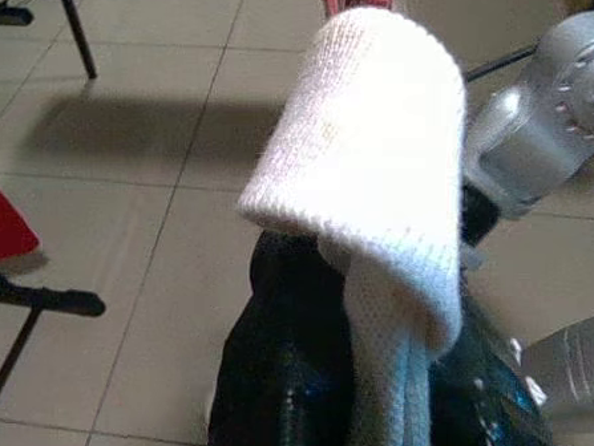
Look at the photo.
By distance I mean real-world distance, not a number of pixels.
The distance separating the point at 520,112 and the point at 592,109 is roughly 3.4 centimetres.
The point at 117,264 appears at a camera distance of 113.1 centimetres.
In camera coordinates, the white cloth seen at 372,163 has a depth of 5.5 centimetres.
